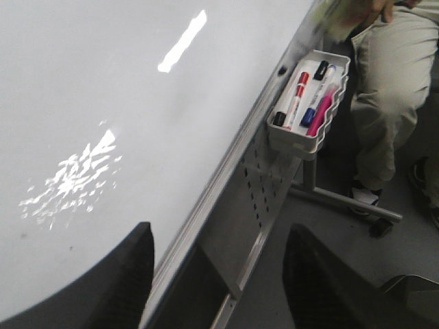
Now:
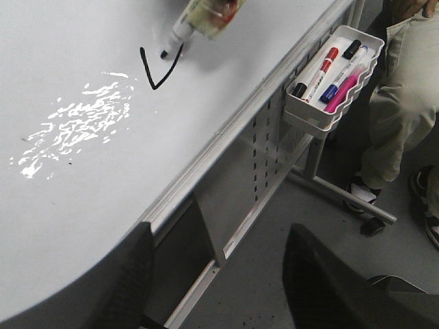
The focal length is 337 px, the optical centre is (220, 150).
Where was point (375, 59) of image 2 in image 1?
[345, 76]
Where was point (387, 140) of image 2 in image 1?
[375, 143]
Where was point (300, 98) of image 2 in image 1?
[282, 126]
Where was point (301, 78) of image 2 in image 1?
[279, 107]
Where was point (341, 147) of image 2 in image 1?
[334, 154]
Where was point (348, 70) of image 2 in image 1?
[321, 91]
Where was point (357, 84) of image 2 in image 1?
[333, 103]
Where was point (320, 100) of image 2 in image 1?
[301, 124]
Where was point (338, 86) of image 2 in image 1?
[315, 108]
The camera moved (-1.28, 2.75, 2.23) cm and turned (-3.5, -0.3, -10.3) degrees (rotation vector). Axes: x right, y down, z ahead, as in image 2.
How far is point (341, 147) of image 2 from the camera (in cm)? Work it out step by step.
Match in image 1: (334, 154)
Lens distortion: small
Without the rotation = (334, 154) rotated by (3.5, 0.3, 10.3) degrees = (335, 154)
Shift in y = 154 - 147 = 7 px, too small to triangulate
Depth by eye ≈ 133.4 cm
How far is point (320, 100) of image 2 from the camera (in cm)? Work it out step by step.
Match in image 1: (301, 124)
Lens distortion: small
Without the rotation = (301, 124) rotated by (3.5, 0.3, 10.3) degrees = (309, 118)
Shift in y = 118 - 100 = 18 px
Pixels from centre = 118 - 150 = -32 px
Depth = (focal length · move down - pixels from centre · move ahead) / shift = (337 · 2.75 - (-32) · 2.23) / 18 = (926.75 - (-71.36)) / 18 = 998.11 / 18 = 55.5 cm
